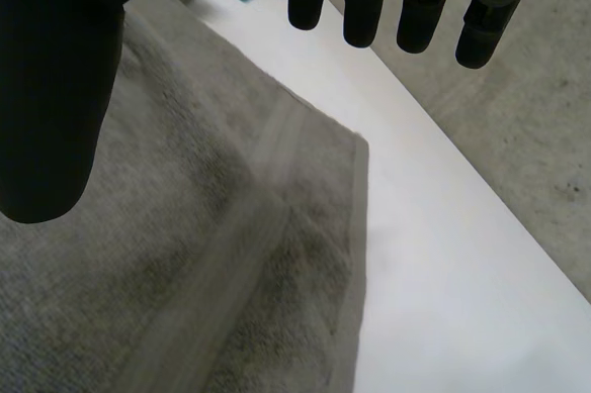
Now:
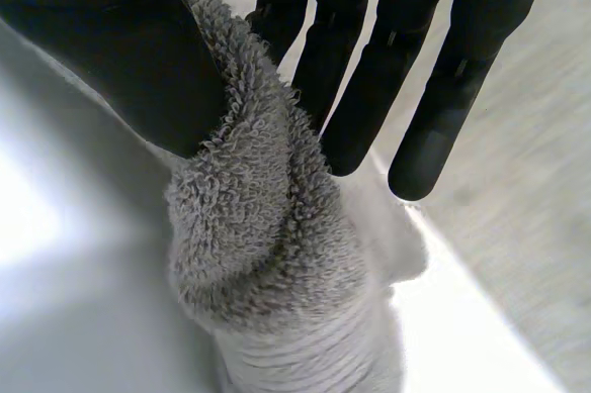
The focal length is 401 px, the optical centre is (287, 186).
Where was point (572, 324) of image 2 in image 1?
out of view
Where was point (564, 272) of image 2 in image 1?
out of view
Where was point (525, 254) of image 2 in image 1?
out of view
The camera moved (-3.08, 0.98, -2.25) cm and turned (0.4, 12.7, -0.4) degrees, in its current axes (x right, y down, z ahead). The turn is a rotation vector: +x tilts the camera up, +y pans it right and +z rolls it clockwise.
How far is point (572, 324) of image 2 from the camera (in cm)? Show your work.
In image 1: out of view, so can't triangulate
Estimated depth ≈ 53.3 cm
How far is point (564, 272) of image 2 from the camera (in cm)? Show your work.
In image 1: out of view, so can't triangulate
Estimated depth ≈ 52.7 cm
